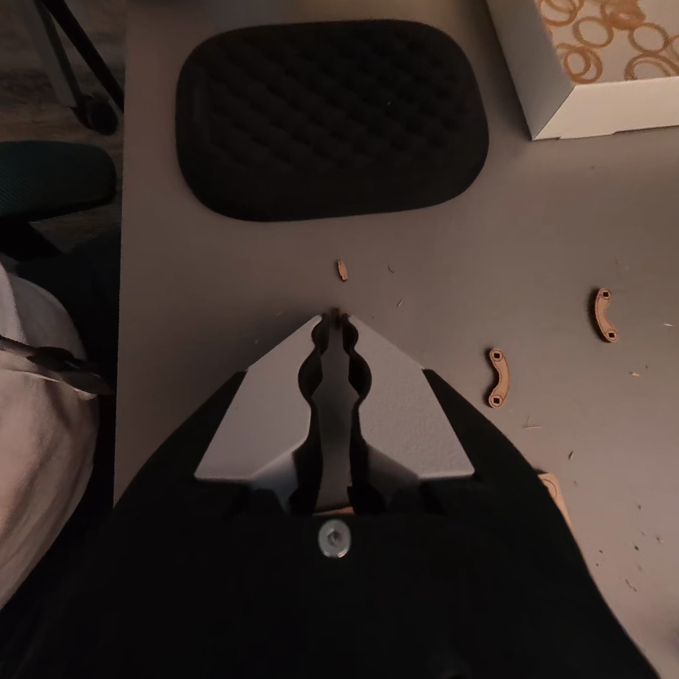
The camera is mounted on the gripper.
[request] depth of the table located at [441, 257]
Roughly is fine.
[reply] 167 millimetres or so.
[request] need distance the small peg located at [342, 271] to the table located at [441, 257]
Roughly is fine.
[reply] I'd say 59 millimetres.
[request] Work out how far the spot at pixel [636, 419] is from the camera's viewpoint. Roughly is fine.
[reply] Estimated at 150 millimetres.
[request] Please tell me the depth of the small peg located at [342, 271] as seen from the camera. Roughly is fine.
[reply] 160 millimetres.
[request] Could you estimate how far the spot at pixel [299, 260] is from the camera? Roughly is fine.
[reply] Around 163 millimetres.
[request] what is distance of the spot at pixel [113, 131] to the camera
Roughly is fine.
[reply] About 1036 millimetres from the camera.
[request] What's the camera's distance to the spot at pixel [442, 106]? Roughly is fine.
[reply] Around 167 millimetres.
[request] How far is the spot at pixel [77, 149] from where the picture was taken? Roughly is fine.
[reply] It's about 294 millimetres away.
